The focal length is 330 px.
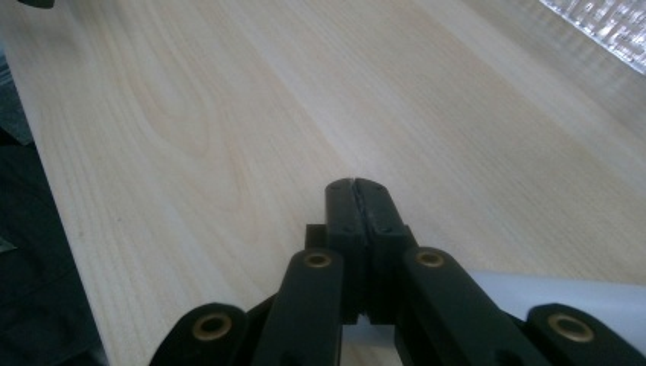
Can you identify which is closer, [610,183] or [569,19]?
[610,183]

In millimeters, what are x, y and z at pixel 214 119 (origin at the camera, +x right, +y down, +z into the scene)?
(-49, -29, 149)

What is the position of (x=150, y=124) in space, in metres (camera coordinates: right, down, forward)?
(-0.079, -0.027, 0.151)

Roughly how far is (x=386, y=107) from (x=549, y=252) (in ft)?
0.274

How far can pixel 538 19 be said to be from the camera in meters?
0.156

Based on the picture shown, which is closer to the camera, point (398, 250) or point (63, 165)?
point (398, 250)

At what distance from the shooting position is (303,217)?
13.0 centimetres

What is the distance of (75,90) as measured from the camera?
16.1 centimetres

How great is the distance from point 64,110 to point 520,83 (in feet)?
0.694

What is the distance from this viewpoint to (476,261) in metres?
0.119

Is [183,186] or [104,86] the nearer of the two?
[183,186]

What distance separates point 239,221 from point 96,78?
10.9 centimetres

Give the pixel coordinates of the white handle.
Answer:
[564,301]

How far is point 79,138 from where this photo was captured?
15.1cm

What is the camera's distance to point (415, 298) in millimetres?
65

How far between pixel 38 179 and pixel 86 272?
0.166 meters

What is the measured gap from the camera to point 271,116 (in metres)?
0.148

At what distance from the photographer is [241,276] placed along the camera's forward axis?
0.405 feet

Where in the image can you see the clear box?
(610,26)
